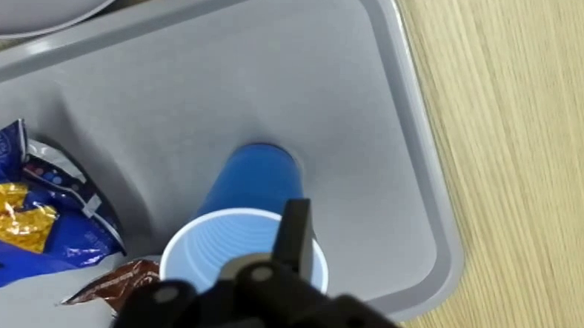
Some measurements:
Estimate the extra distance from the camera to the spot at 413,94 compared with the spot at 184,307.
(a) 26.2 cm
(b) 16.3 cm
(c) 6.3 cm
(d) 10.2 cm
a
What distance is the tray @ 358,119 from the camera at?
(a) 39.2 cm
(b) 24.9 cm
a
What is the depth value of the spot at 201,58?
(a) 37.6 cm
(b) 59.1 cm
a
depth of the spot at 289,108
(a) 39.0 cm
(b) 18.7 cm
a
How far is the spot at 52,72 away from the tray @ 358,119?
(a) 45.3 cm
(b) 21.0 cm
b
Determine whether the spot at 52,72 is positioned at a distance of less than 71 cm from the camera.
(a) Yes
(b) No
a
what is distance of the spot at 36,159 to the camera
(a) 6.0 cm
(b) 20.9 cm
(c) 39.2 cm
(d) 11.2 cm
c
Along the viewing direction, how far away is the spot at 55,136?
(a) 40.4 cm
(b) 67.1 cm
a
